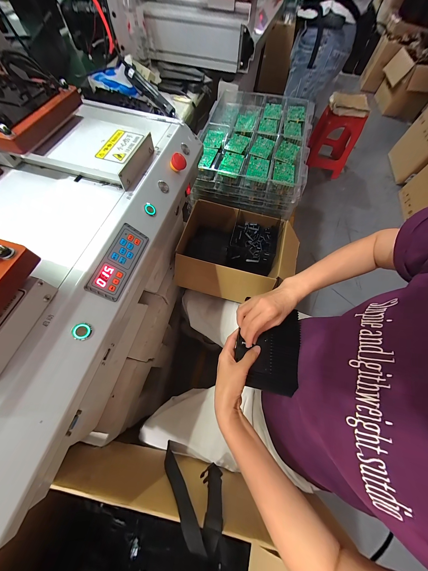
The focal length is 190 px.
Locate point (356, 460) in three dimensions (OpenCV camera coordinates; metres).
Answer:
(0.136, 0.167, 0.182)

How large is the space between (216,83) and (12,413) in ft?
3.69

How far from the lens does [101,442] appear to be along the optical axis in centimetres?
45.9

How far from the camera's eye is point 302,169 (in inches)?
22.58

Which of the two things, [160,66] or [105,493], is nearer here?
[105,493]

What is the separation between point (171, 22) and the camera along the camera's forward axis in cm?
63.1

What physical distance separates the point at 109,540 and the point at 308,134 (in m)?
1.31

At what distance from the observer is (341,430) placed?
0.20 metres

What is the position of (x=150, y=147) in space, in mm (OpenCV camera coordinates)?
(-115, -252, 349)

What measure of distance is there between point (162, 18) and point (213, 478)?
1.30 meters

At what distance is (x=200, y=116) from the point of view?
0.73m

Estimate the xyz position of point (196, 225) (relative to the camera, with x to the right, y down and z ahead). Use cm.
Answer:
(-6.8, -22.4, 71.7)

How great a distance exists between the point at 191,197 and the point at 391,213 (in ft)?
5.42

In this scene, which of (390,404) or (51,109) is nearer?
(390,404)

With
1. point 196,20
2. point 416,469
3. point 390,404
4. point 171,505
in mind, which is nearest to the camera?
point 416,469

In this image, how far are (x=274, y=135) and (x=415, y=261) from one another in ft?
1.95

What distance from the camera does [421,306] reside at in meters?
0.20

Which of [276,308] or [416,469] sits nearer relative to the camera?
[416,469]

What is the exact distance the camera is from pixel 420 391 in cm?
16.3

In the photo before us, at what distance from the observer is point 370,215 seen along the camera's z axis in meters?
1.47

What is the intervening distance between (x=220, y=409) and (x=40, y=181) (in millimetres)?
477

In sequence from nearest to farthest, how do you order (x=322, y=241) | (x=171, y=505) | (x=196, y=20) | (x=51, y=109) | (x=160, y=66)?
(x=51, y=109)
(x=171, y=505)
(x=196, y=20)
(x=160, y=66)
(x=322, y=241)

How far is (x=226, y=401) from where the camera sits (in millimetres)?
310
